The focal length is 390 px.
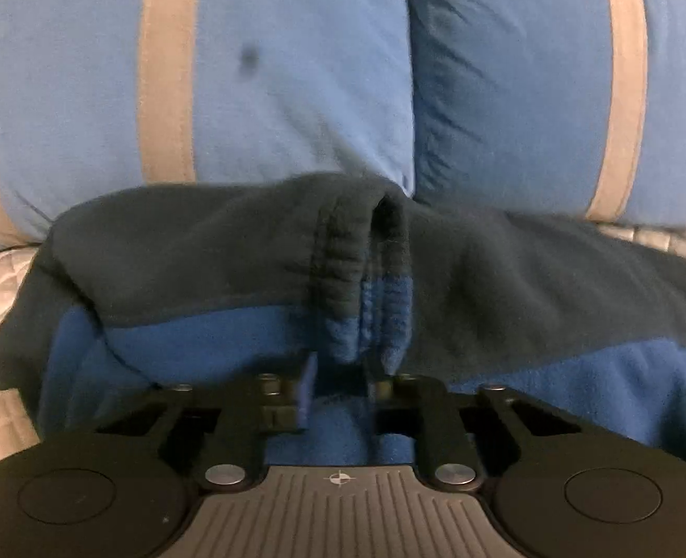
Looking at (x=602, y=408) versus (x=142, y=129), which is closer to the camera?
(x=602, y=408)

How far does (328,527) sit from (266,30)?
0.27 meters

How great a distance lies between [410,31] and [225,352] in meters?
0.27

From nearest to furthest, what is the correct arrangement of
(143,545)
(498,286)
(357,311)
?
(143,545) → (357,311) → (498,286)

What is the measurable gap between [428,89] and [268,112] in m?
0.12

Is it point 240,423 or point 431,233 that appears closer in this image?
point 240,423

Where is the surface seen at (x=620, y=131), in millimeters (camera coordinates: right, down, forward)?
(239, -125, 252)

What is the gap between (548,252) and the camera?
0.19 m

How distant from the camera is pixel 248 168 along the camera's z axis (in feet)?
0.87

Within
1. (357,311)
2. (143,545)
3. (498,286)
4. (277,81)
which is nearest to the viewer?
(143,545)

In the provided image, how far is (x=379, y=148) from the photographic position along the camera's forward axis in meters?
0.27

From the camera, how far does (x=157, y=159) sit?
25.0 cm

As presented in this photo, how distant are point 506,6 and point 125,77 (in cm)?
28.4

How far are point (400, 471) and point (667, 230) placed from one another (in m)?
0.43

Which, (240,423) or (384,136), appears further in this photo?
(384,136)

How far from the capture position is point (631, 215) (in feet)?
0.98

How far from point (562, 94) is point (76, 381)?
37.5cm

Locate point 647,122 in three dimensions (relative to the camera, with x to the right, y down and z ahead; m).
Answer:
(0.271, -0.138, 0.244)

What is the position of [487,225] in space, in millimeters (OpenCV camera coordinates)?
(75, -28, 190)

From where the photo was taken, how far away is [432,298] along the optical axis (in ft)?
0.60

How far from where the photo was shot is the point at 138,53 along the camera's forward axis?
21.1cm

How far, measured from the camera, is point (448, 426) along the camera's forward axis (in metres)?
0.07

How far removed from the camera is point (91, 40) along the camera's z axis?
7.81 inches
